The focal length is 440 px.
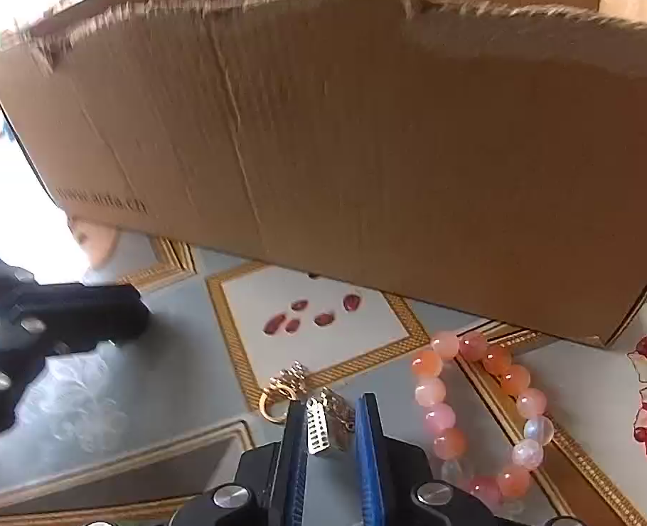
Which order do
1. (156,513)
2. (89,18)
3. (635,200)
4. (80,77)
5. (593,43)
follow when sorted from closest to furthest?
(593,43) → (635,200) → (156,513) → (80,77) → (89,18)

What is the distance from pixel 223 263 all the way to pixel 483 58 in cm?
13.6

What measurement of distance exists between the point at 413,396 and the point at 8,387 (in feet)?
0.411

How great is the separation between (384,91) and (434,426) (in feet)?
0.314

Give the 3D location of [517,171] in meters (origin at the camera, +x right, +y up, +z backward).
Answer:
(0.050, 0.025, -0.105)

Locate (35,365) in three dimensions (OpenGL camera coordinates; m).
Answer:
(-0.092, -0.030, -0.115)

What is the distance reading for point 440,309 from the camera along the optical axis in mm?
158

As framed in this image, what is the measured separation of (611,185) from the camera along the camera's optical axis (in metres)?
0.094

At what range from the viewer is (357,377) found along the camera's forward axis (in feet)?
0.468

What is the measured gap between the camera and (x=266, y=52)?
10.8cm

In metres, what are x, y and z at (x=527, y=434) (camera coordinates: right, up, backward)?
(0.062, -0.051, -0.115)

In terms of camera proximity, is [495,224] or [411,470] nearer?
[411,470]

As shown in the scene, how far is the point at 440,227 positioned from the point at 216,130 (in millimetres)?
79

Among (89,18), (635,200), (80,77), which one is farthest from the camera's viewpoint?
(89,18)

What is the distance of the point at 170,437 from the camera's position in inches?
5.23

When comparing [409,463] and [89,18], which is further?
[89,18]

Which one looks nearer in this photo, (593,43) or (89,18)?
(593,43)

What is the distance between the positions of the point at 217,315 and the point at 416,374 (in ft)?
0.262

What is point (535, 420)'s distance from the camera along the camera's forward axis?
11.6cm

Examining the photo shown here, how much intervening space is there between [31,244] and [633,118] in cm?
28.6

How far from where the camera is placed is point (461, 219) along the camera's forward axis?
125 millimetres

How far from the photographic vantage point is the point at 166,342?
16.1 cm

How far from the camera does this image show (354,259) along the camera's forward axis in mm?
159
